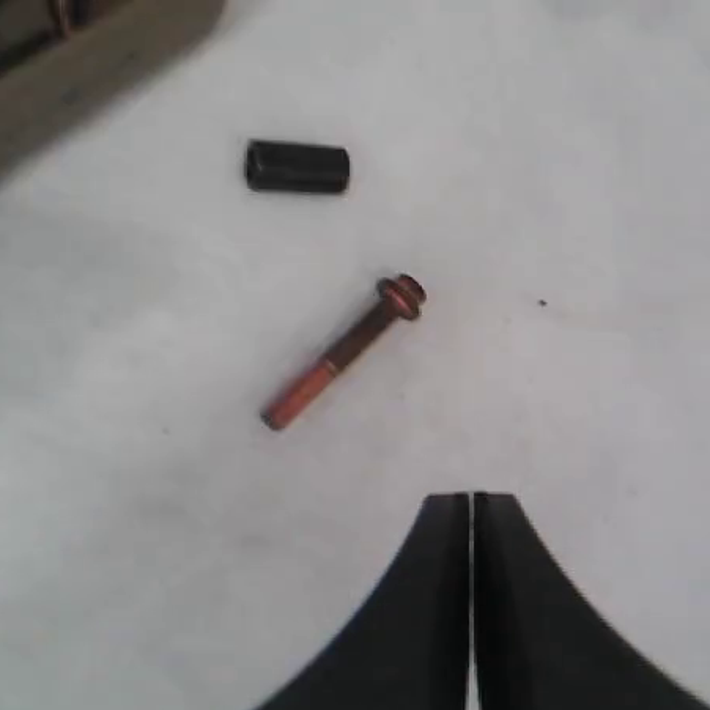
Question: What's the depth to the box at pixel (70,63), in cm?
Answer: 21.8 centimetres

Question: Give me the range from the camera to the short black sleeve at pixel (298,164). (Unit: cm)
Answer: 28.9 centimetres

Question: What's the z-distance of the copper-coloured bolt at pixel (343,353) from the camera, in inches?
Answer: 11.4 inches

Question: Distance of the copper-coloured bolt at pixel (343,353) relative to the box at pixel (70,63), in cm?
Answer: 12.6 centimetres

